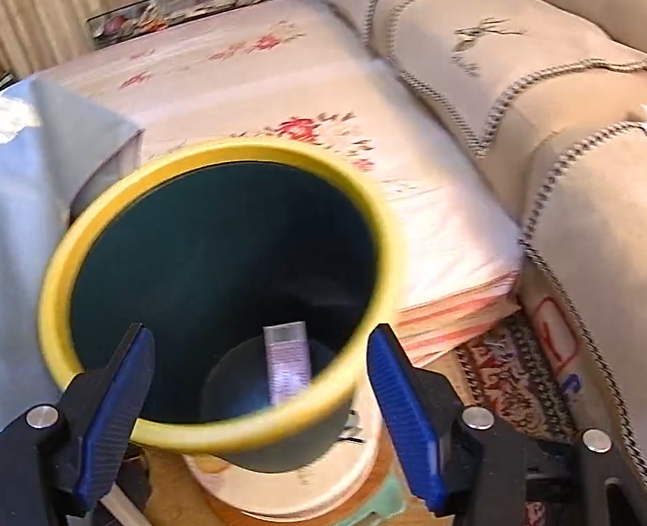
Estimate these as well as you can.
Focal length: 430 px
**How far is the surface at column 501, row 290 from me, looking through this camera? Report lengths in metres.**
0.814 m

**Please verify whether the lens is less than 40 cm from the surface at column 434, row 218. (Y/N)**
N

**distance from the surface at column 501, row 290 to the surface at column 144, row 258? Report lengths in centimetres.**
69.9 cm

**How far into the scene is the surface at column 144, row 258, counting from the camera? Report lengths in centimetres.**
33.4 cm

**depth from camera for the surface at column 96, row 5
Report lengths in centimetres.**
204.2 cm

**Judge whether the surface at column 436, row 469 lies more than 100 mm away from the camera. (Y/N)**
N

